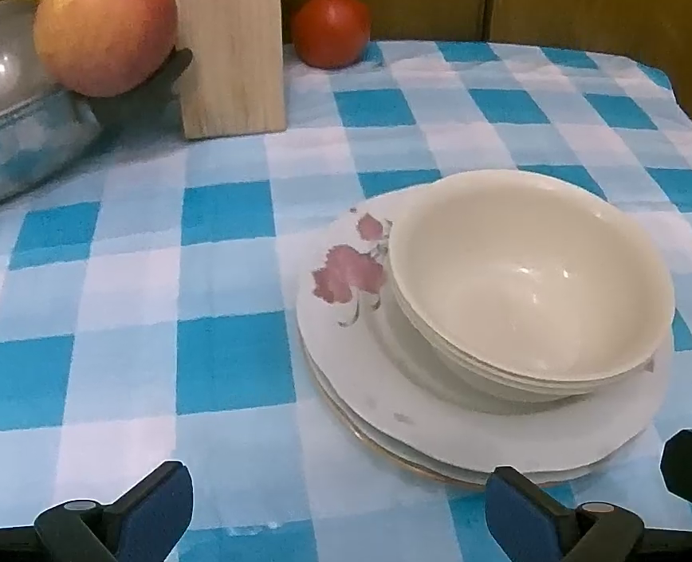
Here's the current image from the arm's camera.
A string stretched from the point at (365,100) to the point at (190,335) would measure 25.1 centimeters.
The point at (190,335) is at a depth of 28.9 centimeters.
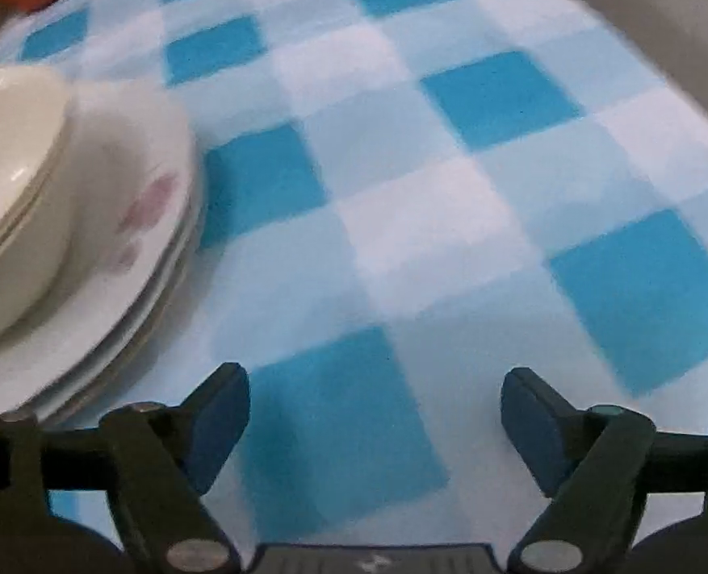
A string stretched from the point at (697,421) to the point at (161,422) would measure 14.3 centimeters.
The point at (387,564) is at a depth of 5.9 centimeters.
